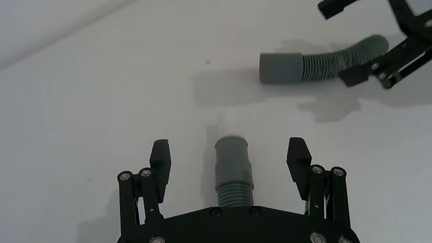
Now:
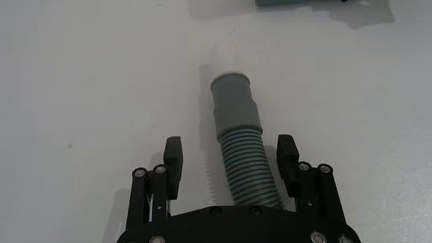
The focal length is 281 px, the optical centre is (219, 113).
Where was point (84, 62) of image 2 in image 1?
[115, 121]
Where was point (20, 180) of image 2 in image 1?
[45, 213]
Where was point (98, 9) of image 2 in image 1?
[133, 79]
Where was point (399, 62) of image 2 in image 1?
[374, 153]
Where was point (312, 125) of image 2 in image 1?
[296, 198]
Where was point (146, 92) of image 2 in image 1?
hidden
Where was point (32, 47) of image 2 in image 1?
[75, 102]
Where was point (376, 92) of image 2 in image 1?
[352, 177]
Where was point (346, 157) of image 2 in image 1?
hidden
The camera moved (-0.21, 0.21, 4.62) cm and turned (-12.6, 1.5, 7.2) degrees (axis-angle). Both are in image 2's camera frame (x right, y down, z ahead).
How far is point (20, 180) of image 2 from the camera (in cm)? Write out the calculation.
In image 1: (45, 213)
Lens distortion: small
Corrected for the turn = (45, 213) rotated by (12.6, -1.5, -7.2) degrees = (55, 169)
Parallax in x = 55 - 20 = 35 px
Pixels from centre = 55 - 219 = -164 px
Depth = (focal length · move right - pixels from centre · move ahead) / parallax = (281 · (-0.21) - (-164) · 4.62) / 35 = (-59.01 - (-757.68)) / 35 = 698.67 / 35 = 20.0 cm
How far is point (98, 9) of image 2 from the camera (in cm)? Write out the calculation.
In image 1: (133, 79)
Lens distortion: small
Corrected for the turn = (133, 79) rotated by (12.6, -1.5, -7.2) degrees = (113, 26)
Parallax in y = 26 - 9 = 17 px
Pixels from centre = 26 - 113 = -87 px
Depth = (focal length · move down - pixels from centre · move ahead) / parallax = (281 · 0.21 - (-87) · 4.62) / 17 = (59.01 - (-401.94)) / 17 = 460.95 / 17 = 27.1 cm
